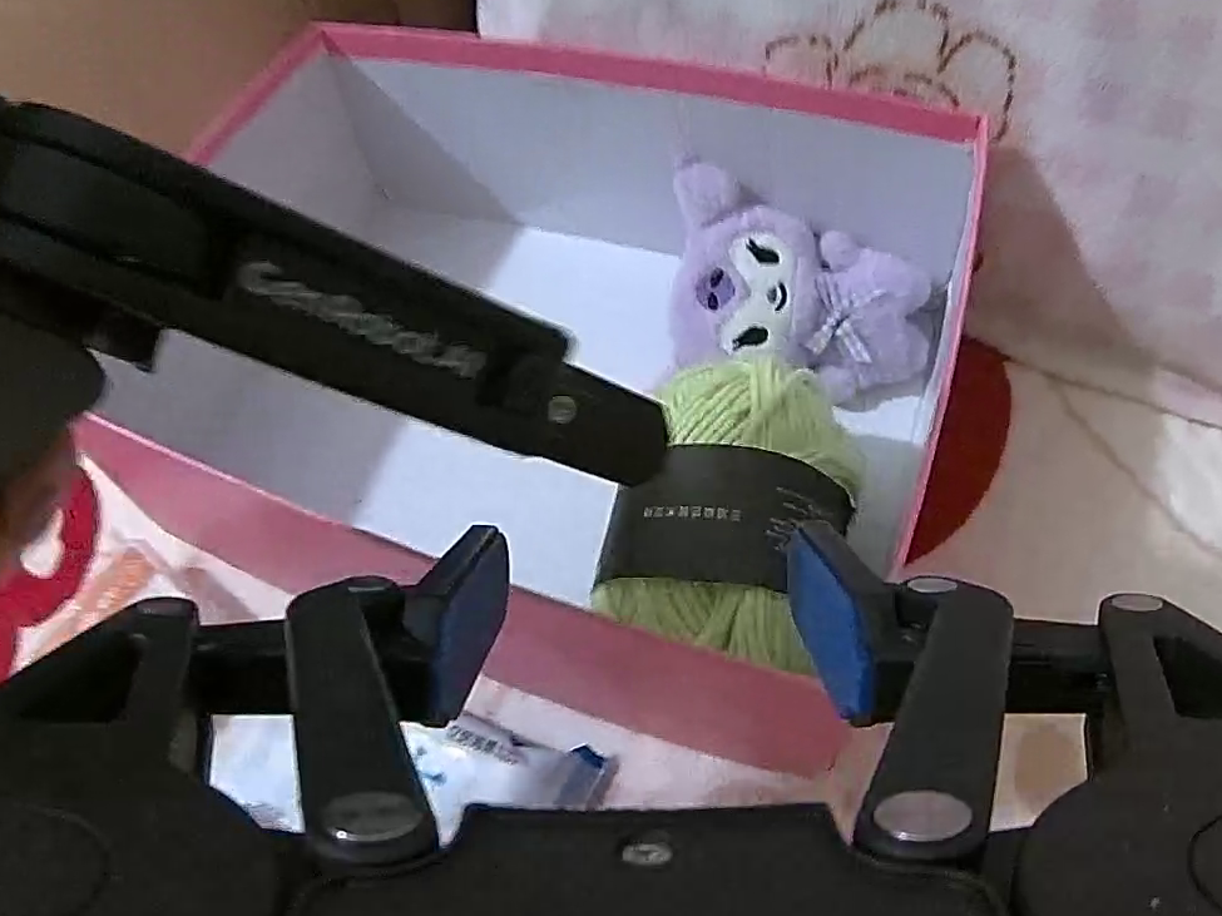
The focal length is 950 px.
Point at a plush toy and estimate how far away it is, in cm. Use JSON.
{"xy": [767, 285], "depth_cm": 34.4}
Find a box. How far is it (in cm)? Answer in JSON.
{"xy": [517, 171], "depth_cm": 40.4}
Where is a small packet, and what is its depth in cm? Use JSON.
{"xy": [475, 759], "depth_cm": 25.8}
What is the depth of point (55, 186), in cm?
8.8
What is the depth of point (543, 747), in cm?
27.4
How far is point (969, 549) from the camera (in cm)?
30.7
